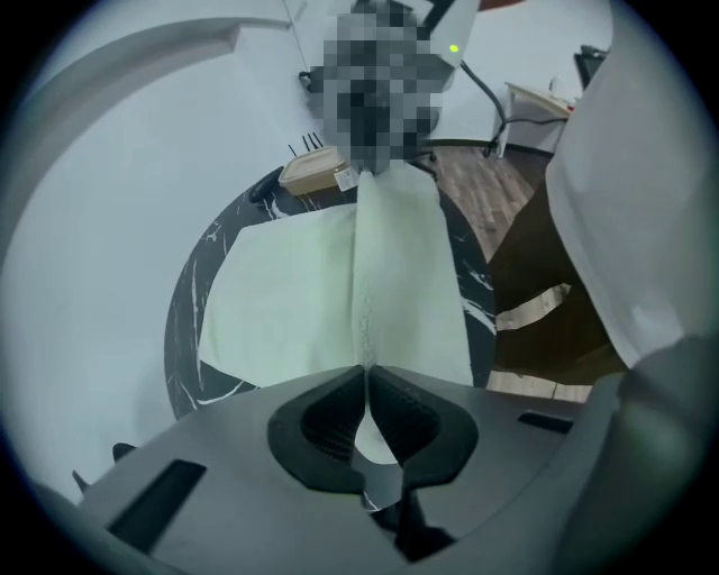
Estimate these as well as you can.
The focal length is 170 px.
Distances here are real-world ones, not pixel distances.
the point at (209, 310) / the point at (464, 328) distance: 44.9 cm
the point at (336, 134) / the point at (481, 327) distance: 25.2 cm
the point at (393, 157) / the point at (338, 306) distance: 17.9 cm
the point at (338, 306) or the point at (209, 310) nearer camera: The point at (338, 306)
